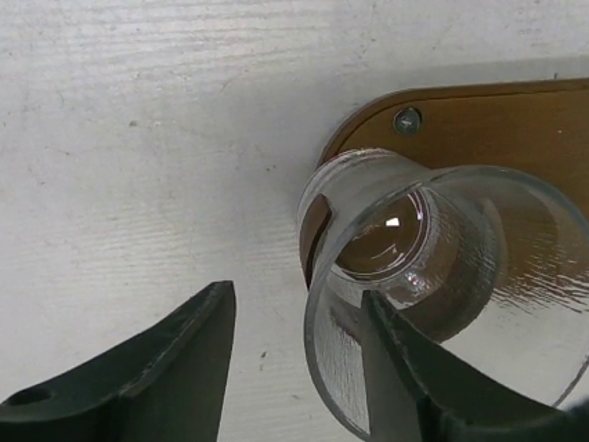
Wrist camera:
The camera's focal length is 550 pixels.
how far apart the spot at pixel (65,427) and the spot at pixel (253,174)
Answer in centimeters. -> 21.6 cm
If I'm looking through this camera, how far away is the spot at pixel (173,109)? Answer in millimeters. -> 253 mm
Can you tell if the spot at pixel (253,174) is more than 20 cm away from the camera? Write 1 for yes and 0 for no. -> 1
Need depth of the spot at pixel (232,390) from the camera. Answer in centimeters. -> 29.3 cm
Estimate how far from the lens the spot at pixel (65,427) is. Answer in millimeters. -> 52 mm
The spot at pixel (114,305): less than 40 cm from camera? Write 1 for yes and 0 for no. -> 1
